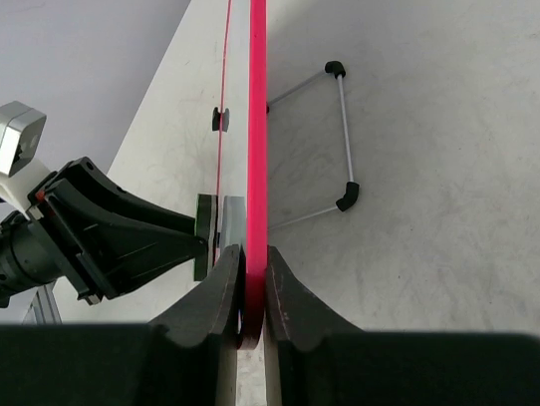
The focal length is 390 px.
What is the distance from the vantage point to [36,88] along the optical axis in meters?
0.647

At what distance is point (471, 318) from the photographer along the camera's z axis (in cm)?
24.1

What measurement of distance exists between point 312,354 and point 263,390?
1.062 feet

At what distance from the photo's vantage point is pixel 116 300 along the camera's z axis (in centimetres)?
55.0

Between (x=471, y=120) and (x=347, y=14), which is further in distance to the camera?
(x=347, y=14)

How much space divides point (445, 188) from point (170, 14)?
2.132 feet

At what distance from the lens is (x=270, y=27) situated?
49.1 cm

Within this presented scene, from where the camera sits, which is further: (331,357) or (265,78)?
(265,78)

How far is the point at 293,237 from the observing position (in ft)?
1.176

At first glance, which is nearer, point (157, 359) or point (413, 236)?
point (157, 359)

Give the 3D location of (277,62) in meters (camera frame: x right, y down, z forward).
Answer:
(0.008, -0.164, 0.458)

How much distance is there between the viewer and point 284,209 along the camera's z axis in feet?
1.235

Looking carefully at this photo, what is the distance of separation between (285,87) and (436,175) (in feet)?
0.690

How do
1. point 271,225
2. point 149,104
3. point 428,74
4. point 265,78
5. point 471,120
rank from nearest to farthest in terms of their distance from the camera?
point 265,78
point 471,120
point 428,74
point 271,225
point 149,104

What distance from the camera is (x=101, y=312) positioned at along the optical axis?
0.570 m

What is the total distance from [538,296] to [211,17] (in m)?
0.578

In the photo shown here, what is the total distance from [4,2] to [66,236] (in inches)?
20.17

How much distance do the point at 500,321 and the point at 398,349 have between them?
242mm

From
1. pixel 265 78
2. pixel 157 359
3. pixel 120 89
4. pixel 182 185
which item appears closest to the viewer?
pixel 157 359

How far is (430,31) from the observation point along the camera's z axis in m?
0.328

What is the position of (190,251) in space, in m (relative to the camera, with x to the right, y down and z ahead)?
(-0.065, 0.040, 0.315)

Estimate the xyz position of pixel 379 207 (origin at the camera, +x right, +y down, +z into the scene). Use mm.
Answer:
(85, 4, 309)

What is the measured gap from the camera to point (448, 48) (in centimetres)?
31.1
